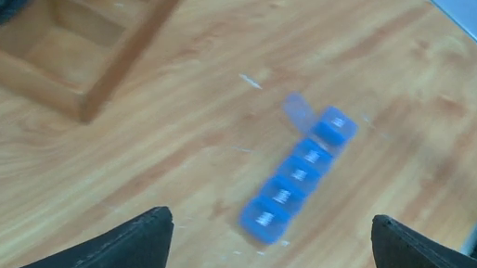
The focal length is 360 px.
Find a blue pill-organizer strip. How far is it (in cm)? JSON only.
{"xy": [265, 217], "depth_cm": 32.1}
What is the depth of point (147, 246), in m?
0.128
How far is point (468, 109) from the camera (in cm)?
50.0
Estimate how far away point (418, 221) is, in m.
0.395
